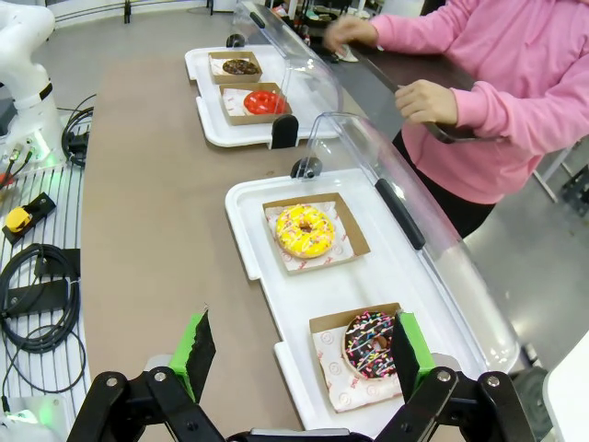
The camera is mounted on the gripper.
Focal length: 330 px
Edge to edge, how wide is the yellow donut near (x=306, y=232) in millimeters? Tell me briefly. My estimate is 91 millimetres.
What distance is there between the sprinkled donut near (x=369, y=333) and the cardboard box near (x=222, y=78) in millimeters? Tell me briefly. Around 679 millimetres.
camera to the cardboard box near (x=222, y=78) distance pls
Measure in millimeters. Tell me briefly. Maybe 765 millimetres.
Find the depth of the sprinkled donut near (x=369, y=333). Measure in millimeters. Tell me briefly. The sprinkled donut near (x=369, y=333) sits about 419 millimetres away.
